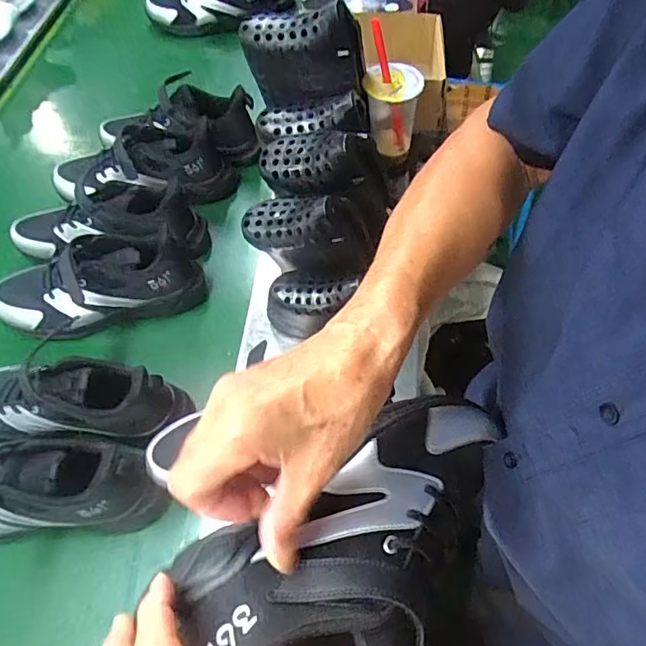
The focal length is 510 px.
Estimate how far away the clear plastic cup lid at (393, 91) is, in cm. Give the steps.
Edge pixels: (363, 82), (424, 82)
True size ≈ 9.0 cm
Size in the image = 424 − 363 = 61 px
Distance = focal length × true size ÷ size in the image = 510 × 9.0 ÷ 61 = 75.2 cm
